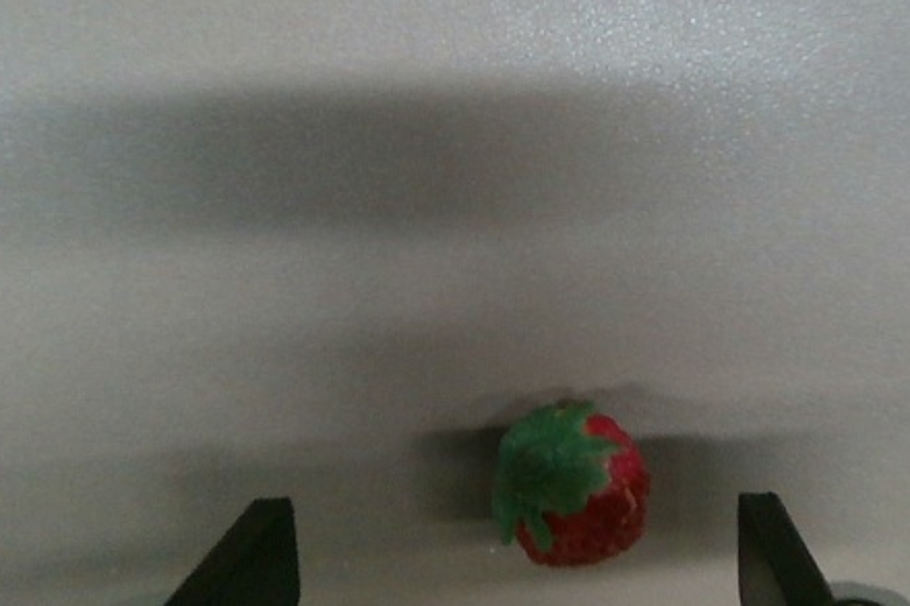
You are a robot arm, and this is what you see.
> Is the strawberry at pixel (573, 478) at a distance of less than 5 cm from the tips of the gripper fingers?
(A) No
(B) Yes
(B) Yes
